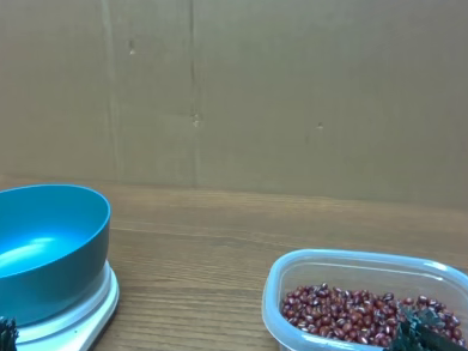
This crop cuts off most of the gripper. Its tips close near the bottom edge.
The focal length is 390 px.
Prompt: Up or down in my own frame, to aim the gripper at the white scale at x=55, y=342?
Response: Go down.

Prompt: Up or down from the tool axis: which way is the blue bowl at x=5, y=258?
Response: It's down.

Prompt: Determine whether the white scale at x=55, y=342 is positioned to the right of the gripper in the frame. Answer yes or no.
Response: No.

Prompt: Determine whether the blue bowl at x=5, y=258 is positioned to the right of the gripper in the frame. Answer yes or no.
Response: No.

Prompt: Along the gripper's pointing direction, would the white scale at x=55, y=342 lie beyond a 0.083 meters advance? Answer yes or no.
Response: Yes.

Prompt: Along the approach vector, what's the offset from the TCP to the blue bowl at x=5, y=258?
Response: Something like 0.261 meters.

